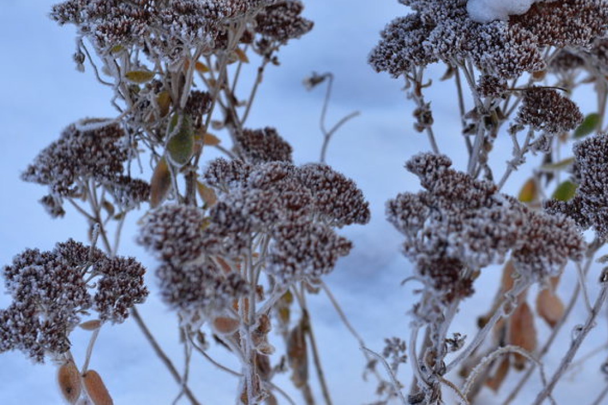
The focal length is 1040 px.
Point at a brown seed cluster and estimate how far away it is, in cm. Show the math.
Pixel: (185, 10)
Edge pixels: (51, 14), (301, 5)
Apparent span = √((301 − 51)² + (14 − 5)²) = 250 px
True span ≈ 10.2 cm
Depth = focal length × true span / apparent span = 1040 × 10.2 / 250 = 42.4 cm
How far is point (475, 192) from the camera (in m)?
0.386
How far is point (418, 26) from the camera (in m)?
0.448
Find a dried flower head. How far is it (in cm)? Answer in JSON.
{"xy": [483, 39], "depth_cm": 41.3}
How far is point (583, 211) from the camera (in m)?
0.411
